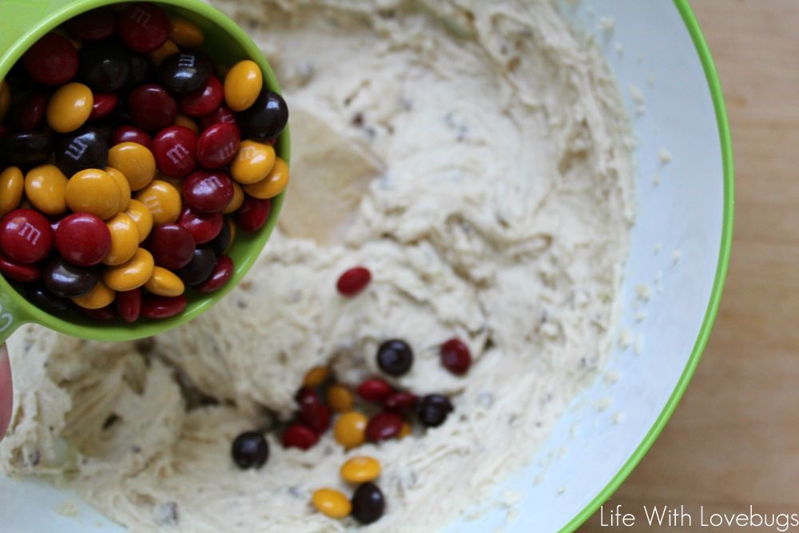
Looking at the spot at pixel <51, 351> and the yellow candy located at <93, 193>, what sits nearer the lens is the yellow candy located at <93, 193>.
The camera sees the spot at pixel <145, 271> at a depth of 259 mm.
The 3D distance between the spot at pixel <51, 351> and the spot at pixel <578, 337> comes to 138 mm.
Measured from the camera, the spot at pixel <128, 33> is 263 mm away.
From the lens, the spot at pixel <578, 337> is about 301 mm away.
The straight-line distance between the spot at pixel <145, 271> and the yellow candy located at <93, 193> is 21 mm.
